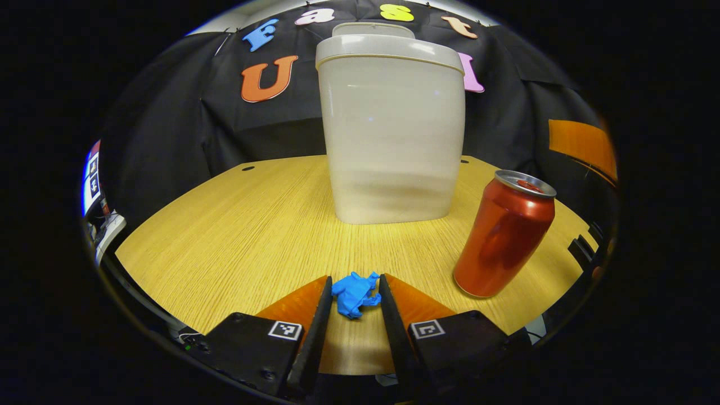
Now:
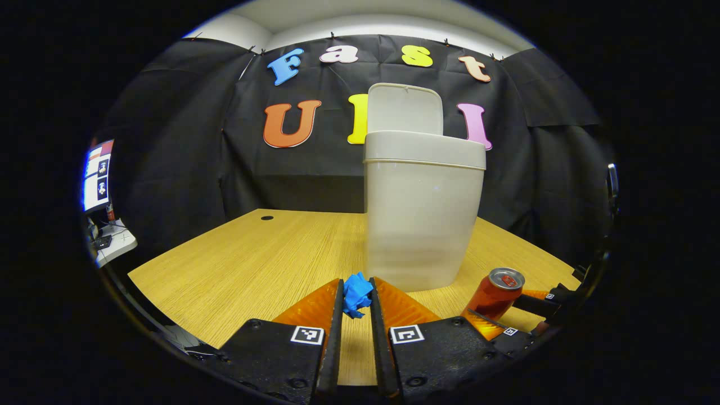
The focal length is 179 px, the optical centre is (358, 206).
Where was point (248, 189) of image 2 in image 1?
[231, 147]
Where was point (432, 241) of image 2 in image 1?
[408, 146]
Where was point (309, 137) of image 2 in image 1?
[286, 87]
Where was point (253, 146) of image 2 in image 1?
[232, 106]
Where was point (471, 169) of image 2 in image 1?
[443, 67]
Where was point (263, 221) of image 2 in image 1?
[244, 172]
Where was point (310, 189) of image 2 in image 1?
[291, 136]
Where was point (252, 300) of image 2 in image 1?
[213, 241]
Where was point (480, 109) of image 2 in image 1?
[468, 57]
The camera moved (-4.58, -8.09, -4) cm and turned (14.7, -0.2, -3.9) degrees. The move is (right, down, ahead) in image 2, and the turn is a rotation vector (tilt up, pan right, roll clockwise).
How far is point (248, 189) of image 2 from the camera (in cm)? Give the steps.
Same point in image 1: (231, 147)
Lens distortion: too large to triangulate
Depth by eye ≈ 73.3 cm
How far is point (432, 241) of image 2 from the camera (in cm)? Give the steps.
Same point in image 1: (408, 146)
Lens distortion: too large to triangulate
Depth by eye ≈ 24.0 cm
